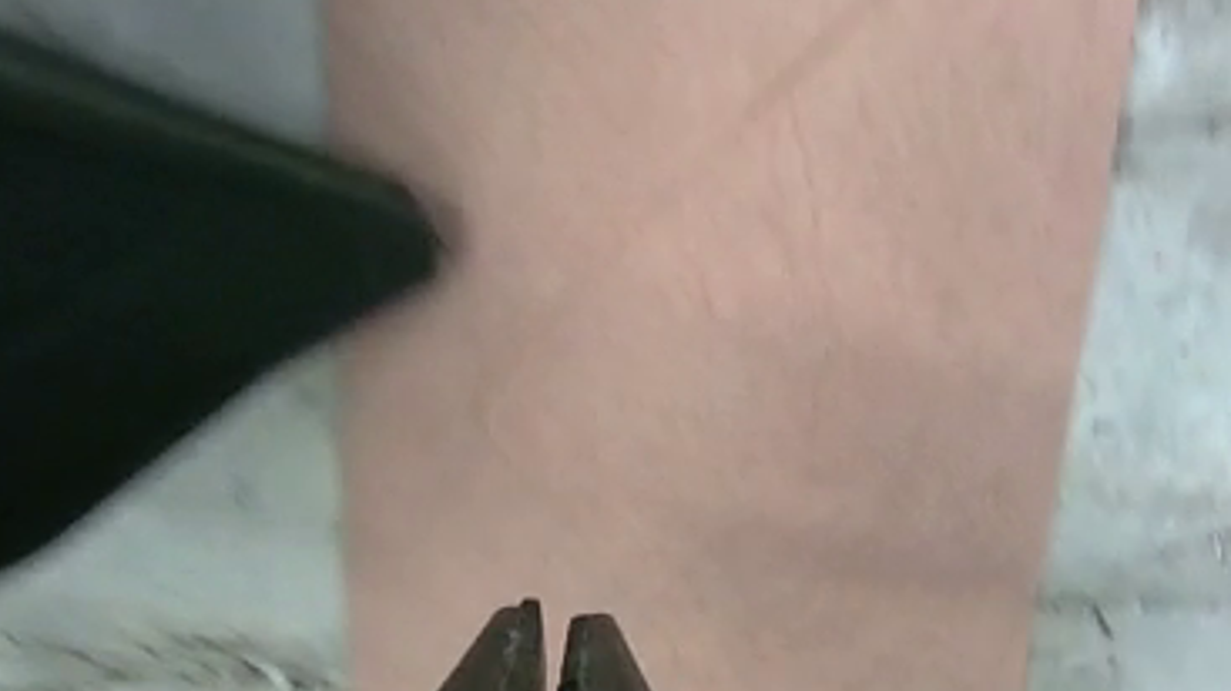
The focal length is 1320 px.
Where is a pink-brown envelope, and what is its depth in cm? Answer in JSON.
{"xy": [749, 98], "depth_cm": 18.0}
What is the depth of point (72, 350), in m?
0.157
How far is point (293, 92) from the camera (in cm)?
19.1
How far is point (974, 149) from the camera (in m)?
0.177
